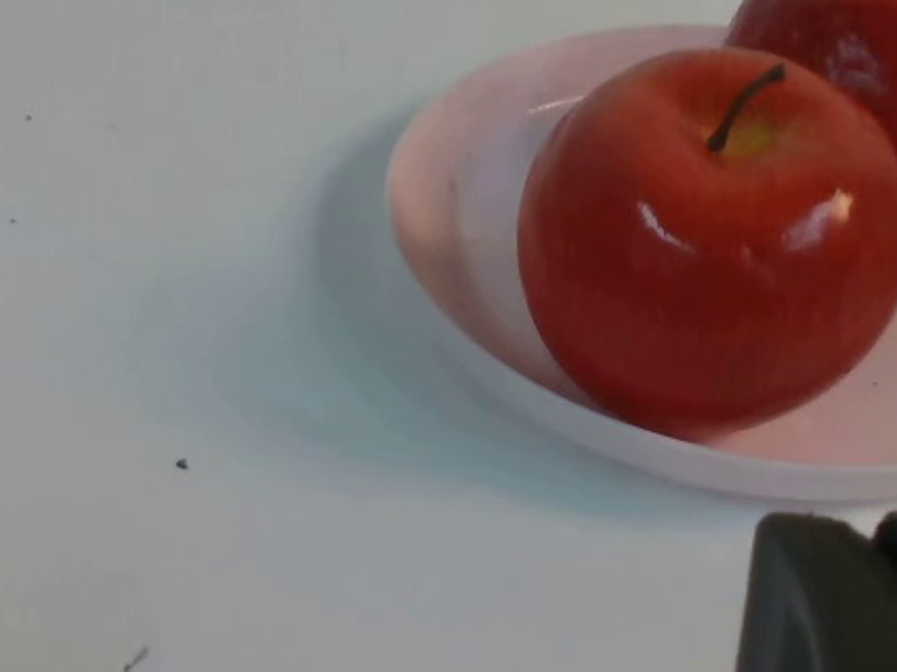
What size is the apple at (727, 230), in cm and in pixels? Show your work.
Real size ≈ 7.6 cm
Edges: (531, 314), (896, 158)
Apparent size = √((896 − 531)² + (314 − 158)²) = 397 px
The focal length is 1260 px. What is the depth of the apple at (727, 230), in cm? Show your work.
Depth = focal length × real size ÷ apparent size = 1260 × 7.6 ÷ 397 = 24.1 cm
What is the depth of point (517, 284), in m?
0.320
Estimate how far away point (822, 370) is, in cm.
24.7
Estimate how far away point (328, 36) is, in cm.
41.4
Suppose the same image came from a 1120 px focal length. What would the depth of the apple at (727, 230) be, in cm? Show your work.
Depth = focal length × real size ÷ apparent size = 1120 × 7.6 ÷ 397 = 21.4 cm
